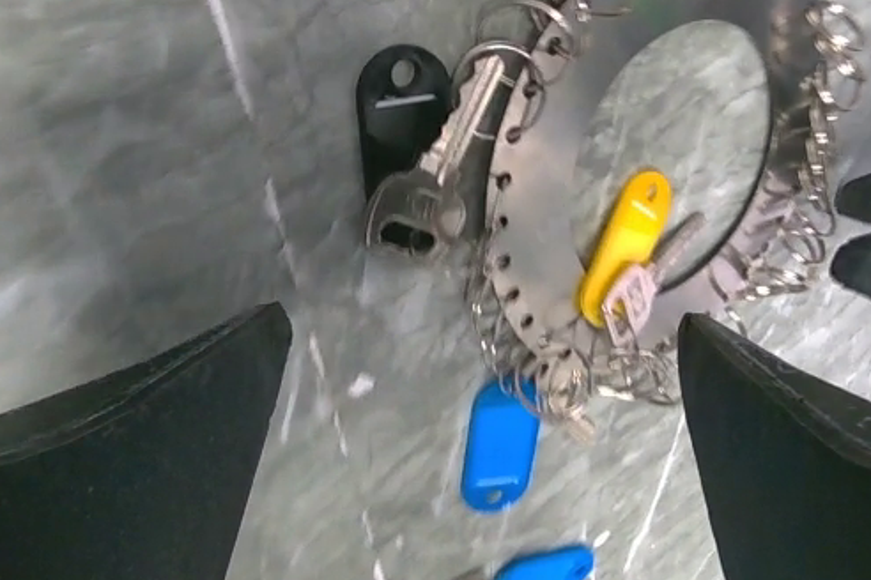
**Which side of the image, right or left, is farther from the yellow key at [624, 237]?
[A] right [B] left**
[B] left

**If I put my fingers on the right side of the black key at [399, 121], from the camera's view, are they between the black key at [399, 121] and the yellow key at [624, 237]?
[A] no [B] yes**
[B] yes

